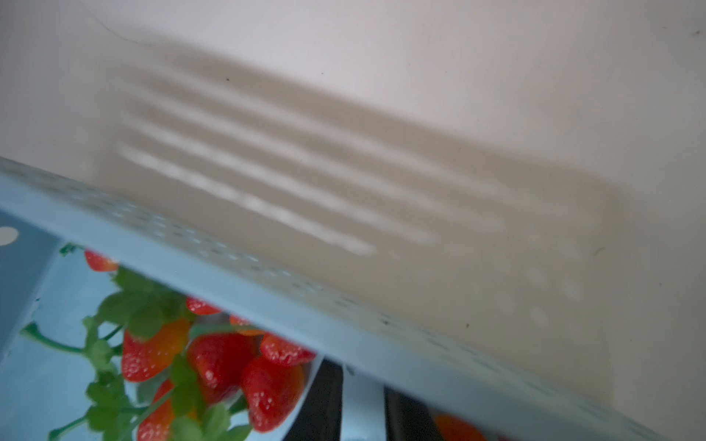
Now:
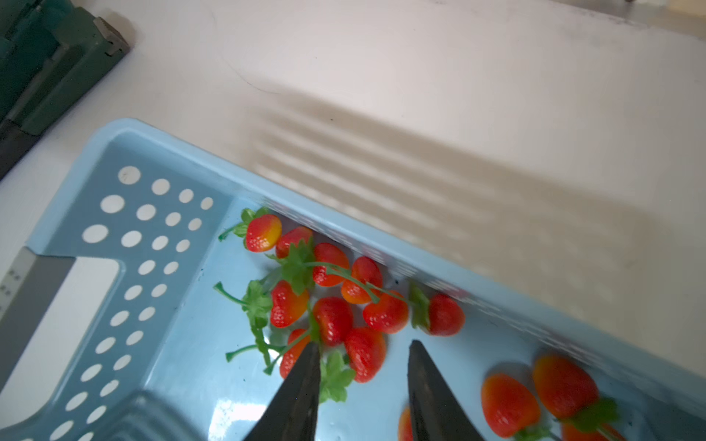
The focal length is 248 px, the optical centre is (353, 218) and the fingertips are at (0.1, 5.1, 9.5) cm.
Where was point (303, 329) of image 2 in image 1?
[173, 381]
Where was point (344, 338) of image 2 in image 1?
[238, 378]
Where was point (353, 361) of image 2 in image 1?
[250, 409]
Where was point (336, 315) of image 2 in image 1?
[219, 356]
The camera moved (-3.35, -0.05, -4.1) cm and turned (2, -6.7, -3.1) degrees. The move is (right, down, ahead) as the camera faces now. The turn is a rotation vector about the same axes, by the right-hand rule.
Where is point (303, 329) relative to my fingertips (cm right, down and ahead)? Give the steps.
Match in image 1: (173, 381)
Lens distortion: small
Without the rotation = (173, 381) rotated by (-2, 6.7, 3.1) degrees = (203, 372)
Disparity in x = 203 - 303 = -100 px
Pixels from centre = 203 - 353 = -150 px
Depth = (focal length · move right - pixels from centre · move ahead) / disparity = (248 · (-3.35) - (-150) · (-4.1)) / (-100) = (-830.8 - 615) / (-100) = -1445.8 / (-100) = 14.5 cm
Right of the camera ≈ -2.9 cm
Down from the camera ≈ 6.1 cm
Offset = (right, down, depth) - fingertips = (-2.9, 6.1, 14.5) - (0.1, 5.1, 9.5) = (-3.0, 1.0, 5.0) cm
Between the fingers? no
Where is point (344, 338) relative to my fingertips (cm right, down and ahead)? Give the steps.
Match in image 1: (238, 378)
Lens distortion: small
Without the rotation = (238, 378) rotated by (-2, 6.7, 3.1) degrees = (261, 377)
Disparity in x = 261 - 344 = -83 px
Pixels from centre = 261 - 353 = -92 px
Depth = (focal length · move right - pixels from centre · move ahead) / disparity = (248 · (-3.35) - (-92) · (-4.1)) / (-83) = (-830.8 - 377.2) / (-83) = -1208 / (-83) = 14.6 cm
Right of the camera ≈ -0.5 cm
Down from the camera ≈ 6.6 cm
Offset = (right, down, depth) - fingertips = (-0.5, 6.6, 14.6) - (0.1, 5.1, 9.5) = (-0.6, 1.5, 5.1) cm
Between the fingers? no
